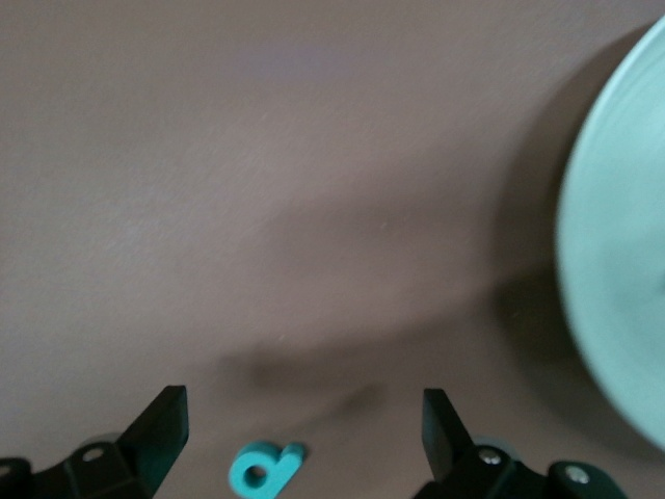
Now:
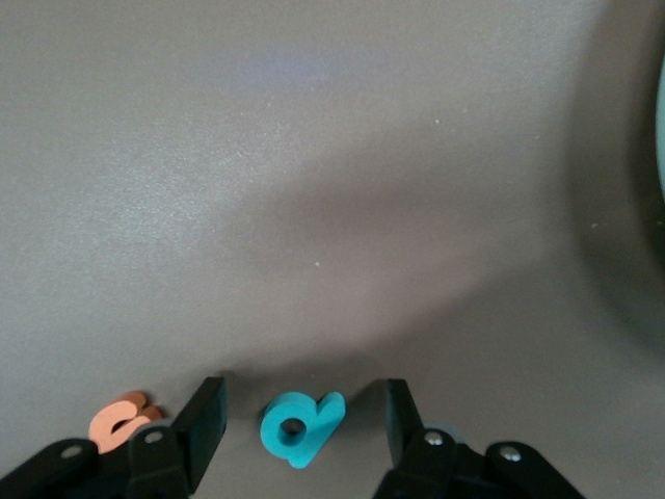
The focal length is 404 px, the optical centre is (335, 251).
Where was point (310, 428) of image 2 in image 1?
[271, 475]
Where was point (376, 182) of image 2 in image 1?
[334, 271]
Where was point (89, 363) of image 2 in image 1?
[90, 408]
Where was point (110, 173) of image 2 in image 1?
[115, 253]
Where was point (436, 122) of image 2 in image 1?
[386, 224]
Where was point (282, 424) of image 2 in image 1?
[248, 469]
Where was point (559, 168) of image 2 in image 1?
[488, 267]
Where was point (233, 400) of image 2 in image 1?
[209, 446]
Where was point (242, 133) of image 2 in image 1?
[225, 227]
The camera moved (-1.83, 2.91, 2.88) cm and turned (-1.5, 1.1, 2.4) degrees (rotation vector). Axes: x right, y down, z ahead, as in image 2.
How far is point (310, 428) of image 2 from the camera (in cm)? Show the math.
In image 1: (271, 475)
Lens distortion: small
Without the rotation = (271, 475) rotated by (1.5, -1.1, -2.4) degrees = (273, 465)
Shift in x = 273 - 310 = -37 px
Pixels from centre = 273 - 335 = -62 px
Depth = (focal length · move right - pixels from centre · move ahead) / shift = (404 · (-1.83) - (-62) · 2.88) / (-37) = (-739.32 - (-178.56)) / (-37) = -560.76 / (-37) = 15.2 cm
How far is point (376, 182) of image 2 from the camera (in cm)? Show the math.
In image 1: (334, 271)
Lens distortion: small
Without the rotation = (334, 271) rotated by (1.5, -1.1, -2.4) degrees = (327, 261)
Shift in y = 261 - 182 = 79 px
Pixels from centre = 261 - 251 = 10 px
Depth = (focal length · move down - pixels from centre · move ahead) / shift = (404 · 2.91 - 10 · 2.88) / 79 = (1175.64 - 28.8) / 79 = 1146.84 / 79 = 14.5 cm
